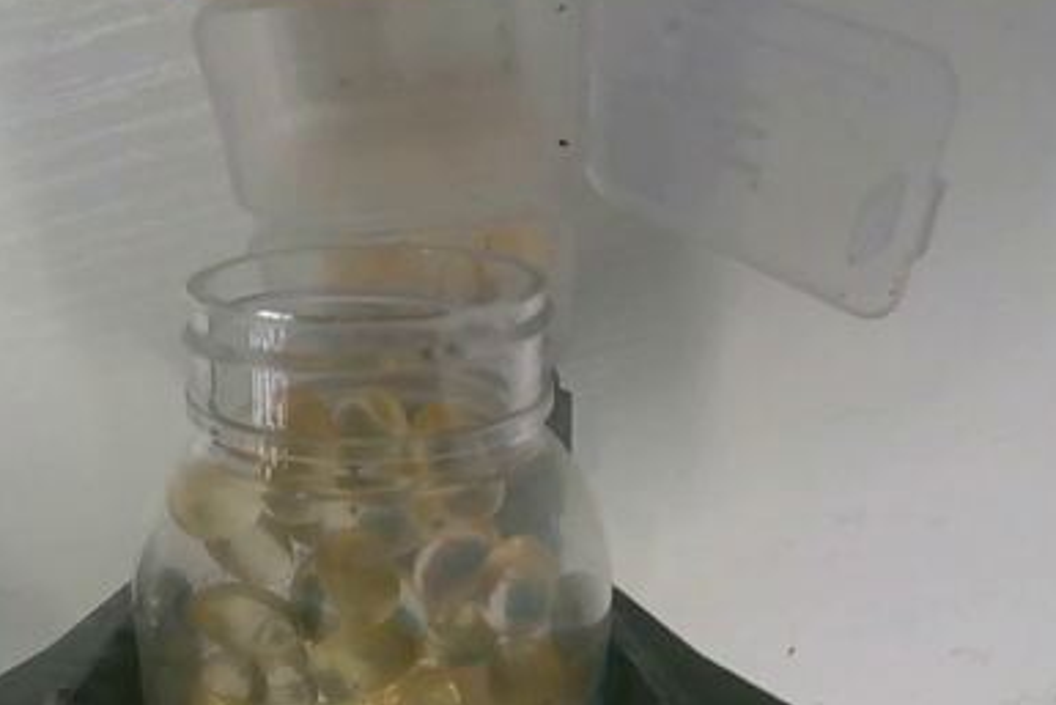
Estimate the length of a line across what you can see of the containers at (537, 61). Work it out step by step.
Actual size ≈ 9.6 cm
Edges: (198, 61), (944, 61)
Apparent size = 944 - 198 = 746 px
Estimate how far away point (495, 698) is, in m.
0.100
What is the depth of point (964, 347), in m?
0.171
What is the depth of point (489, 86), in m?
0.138
